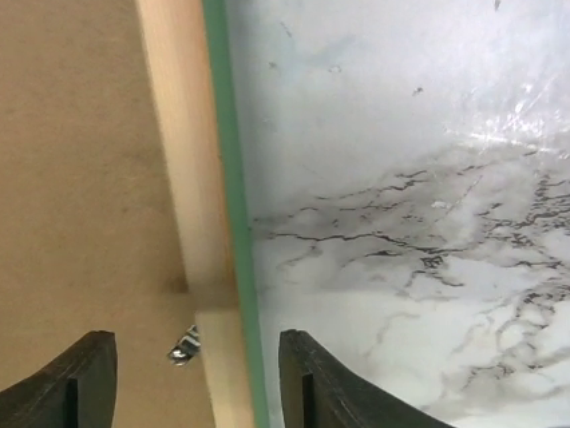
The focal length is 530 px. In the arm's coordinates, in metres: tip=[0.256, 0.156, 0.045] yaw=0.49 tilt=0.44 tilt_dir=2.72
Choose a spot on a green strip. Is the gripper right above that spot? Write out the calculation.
Green strip: at (221, 50)
Spot straight below the gripper: (211, 318)
Gap right in the image ~ 0.001 m
Gap up in the image ~ 0.074 m
Image right, in the arm's axes = (cos(yaw), sin(yaw)) = (cos(0.49), sin(0.49)) = (0.882, 0.471)
Image up, in the arm's axes = (-sin(yaw), cos(yaw)) = (-0.471, 0.882)
Move = gap right * image right + gap up * image up = 0.001 * (0.882, 0.471) + 0.074 * (-0.471, 0.882) = (-0.034, 0.066) m
Goal = tip + move = (0.256, 0.156) + (-0.034, 0.066) = (0.222, 0.222) m
Distance to move = sqrt((-0.034)**2 + 0.066**2) = 0.074 m
Lined up (within 0.02 m)? 0.074 >= 0.02, so no
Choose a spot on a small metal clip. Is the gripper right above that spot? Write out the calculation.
Small metal clip: at (187, 345)
Spot straight below the gripper: (211, 318)
Gap right in the image ~ -0.011 m
Gap up in the image ~ -0.019 m
Image right, in the arm's axes = (cos(yaw), sin(yaw)) = (cos(0.49), sin(0.49)) = (0.882, 0.471)
Image up, in the arm's axes = (-sin(yaw), cos(yaw)) = (-0.471, 0.882)
Move = gap right * image right + gap up * image up = -0.011 * (0.882, 0.471) + (-0.019) * (-0.471, 0.882) = (-0.001, -0.022) m
Goal = tip + move = (0.256, 0.156) + (-0.001, -0.022) = (0.255, 0.134) m
Distance to move = sqrt((-0.001)**2 + (-0.022)**2) = 0.022 m
Lined up (within 0.02 m)? 0.022 >= 0.02, so no
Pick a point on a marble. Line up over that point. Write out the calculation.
Marble: at (440, 103)
Spot straight below the gripper: (211, 318)
Gap right in the image ~ 0.055 m
Gap up in the image ~ 0.063 m
Image right, in the arm's axes = (cos(yaw), sin(yaw)) = (cos(0.49), sin(0.49)) = (0.882, 0.471)
Image up, in the arm's axes = (-sin(yaw), cos(yaw)) = (-0.471, 0.882)
Move = gap right * image right + gap up * image up = 0.055 * (0.882, 0.471) + 0.063 * (-0.471, 0.882) = (0.019, 0.081) m
Goal = tip + move = (0.256, 0.156) + (0.019, 0.081) = (0.275, 0.237) m
Distance to move = sqrt(0.019**2 + 0.081**2) = 0.083 m
Lined up already (within 0.02 m)? 0.083 >= 0.02, so no
